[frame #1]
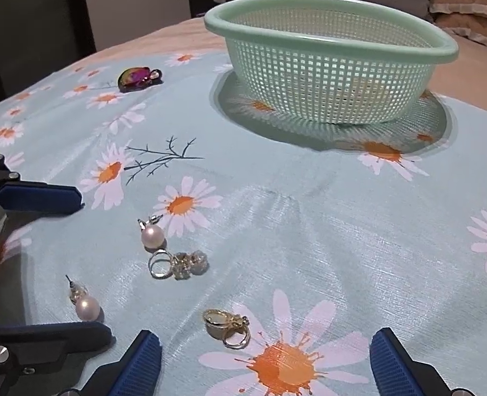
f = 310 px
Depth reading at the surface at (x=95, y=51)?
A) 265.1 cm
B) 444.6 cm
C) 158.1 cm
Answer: C
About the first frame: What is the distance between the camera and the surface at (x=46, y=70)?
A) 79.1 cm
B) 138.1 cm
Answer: B
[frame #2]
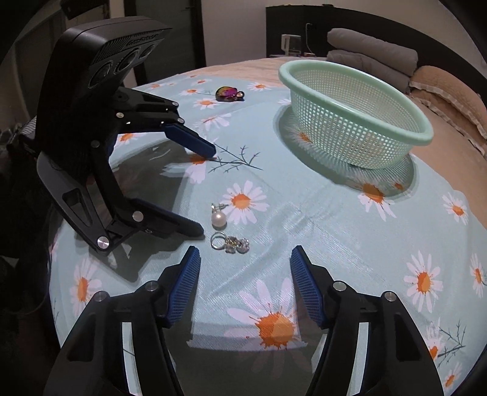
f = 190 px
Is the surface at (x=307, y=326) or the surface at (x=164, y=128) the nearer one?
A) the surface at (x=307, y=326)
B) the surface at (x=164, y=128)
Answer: A
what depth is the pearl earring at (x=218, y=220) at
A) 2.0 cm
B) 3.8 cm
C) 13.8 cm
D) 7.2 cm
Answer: C
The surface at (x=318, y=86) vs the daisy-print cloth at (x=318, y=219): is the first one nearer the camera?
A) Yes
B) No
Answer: B
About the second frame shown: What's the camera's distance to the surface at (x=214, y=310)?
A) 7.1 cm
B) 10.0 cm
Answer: B
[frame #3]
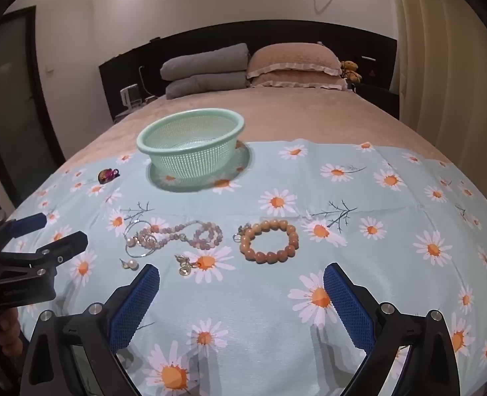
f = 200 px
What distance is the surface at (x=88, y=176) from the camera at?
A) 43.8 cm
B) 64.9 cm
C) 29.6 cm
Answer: A
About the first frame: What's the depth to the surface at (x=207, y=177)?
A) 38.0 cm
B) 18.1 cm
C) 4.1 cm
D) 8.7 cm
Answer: B
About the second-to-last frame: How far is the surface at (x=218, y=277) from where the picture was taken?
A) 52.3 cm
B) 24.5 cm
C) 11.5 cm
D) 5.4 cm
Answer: C
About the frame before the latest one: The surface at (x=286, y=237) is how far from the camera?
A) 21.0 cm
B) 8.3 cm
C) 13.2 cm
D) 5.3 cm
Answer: C
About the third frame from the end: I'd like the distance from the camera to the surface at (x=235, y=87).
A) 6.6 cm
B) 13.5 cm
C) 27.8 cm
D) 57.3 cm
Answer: C
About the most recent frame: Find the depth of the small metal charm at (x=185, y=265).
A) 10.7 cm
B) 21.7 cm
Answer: B
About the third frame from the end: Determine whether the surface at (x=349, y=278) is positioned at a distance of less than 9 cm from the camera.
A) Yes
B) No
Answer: B
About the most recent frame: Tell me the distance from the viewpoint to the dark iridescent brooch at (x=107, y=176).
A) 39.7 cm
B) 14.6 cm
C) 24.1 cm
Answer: A
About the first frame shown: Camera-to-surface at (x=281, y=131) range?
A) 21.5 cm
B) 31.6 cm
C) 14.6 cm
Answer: A
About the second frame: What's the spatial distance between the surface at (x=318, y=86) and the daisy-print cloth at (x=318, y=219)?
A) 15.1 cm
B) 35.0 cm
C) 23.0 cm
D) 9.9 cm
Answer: C
